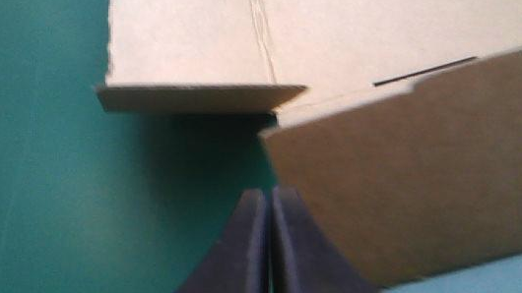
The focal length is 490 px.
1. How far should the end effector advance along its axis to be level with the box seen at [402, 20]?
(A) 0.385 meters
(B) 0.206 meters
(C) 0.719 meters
B
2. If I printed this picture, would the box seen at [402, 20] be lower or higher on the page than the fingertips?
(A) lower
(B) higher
B
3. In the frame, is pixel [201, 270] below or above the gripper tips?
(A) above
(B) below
B
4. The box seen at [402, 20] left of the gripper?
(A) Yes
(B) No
B
